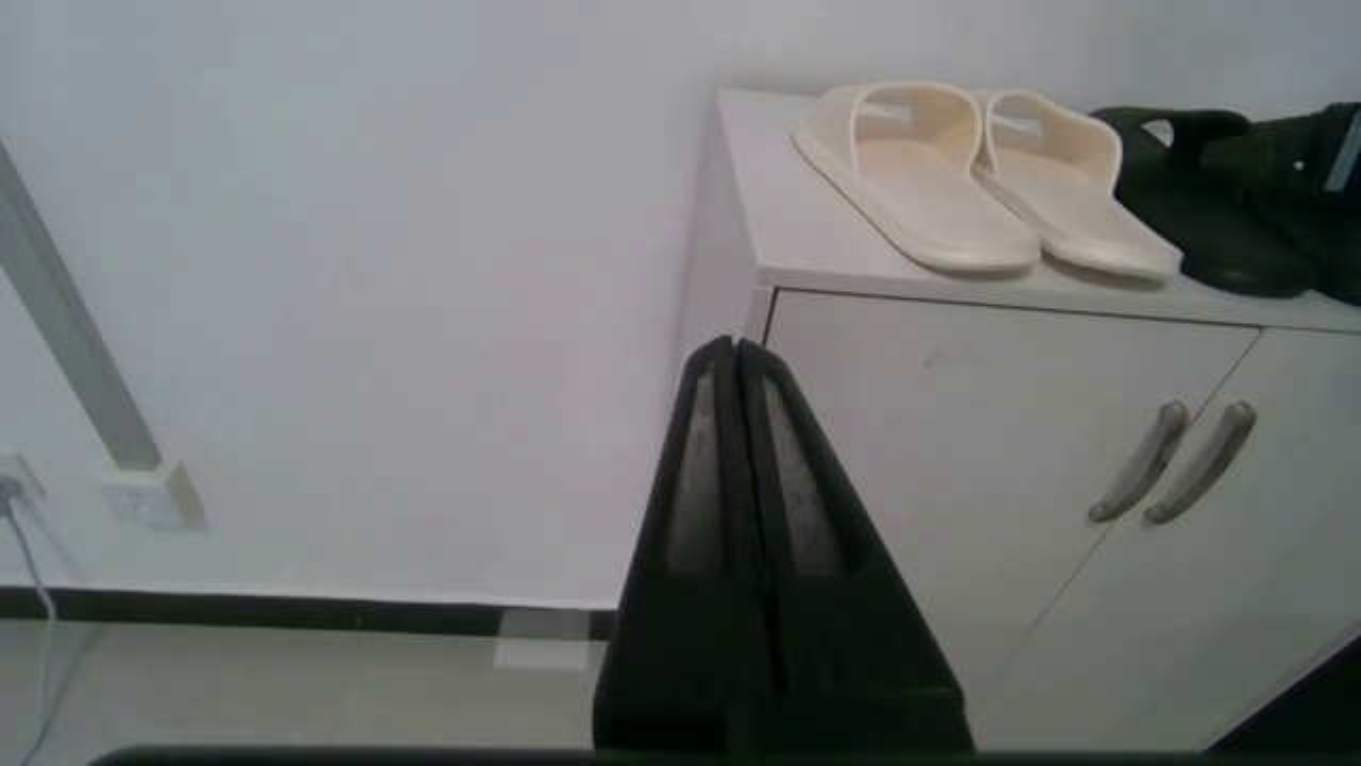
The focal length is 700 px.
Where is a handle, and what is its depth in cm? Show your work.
Location: (1140, 475)
Opposite edges: (1106, 520), (1185, 406)
Span in the image = √((1185 − 1106)² + (520 − 406)²) = 139 px
Actual span ≈ 9.1 cm
Depth = focal length × actual span / span in the image = 700 × 9.1 / 139 = 45.8 cm
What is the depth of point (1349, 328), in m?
0.387
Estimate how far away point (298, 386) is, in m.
0.744
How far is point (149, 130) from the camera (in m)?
0.587
